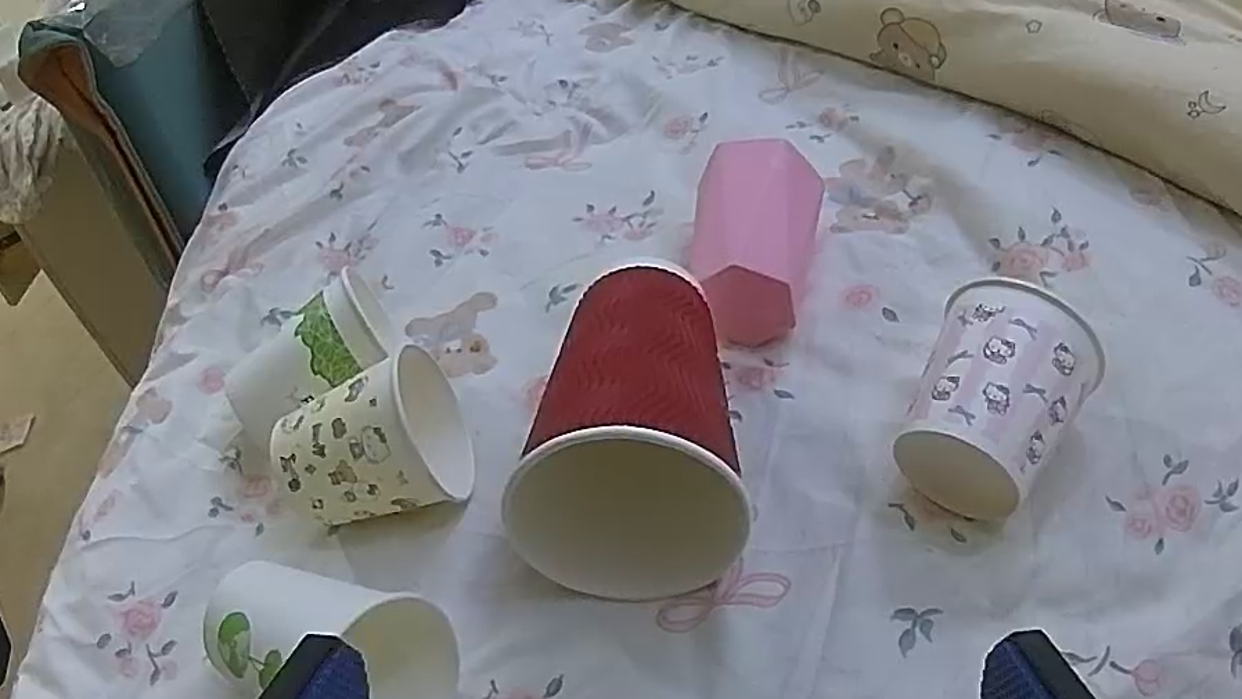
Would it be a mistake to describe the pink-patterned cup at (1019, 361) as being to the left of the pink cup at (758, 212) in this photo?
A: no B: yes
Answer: B
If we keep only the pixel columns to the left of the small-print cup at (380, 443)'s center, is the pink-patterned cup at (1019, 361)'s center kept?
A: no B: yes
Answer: A
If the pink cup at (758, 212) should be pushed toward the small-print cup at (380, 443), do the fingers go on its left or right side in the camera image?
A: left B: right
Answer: B
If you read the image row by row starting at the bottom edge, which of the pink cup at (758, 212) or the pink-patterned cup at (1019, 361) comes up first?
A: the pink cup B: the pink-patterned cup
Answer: B
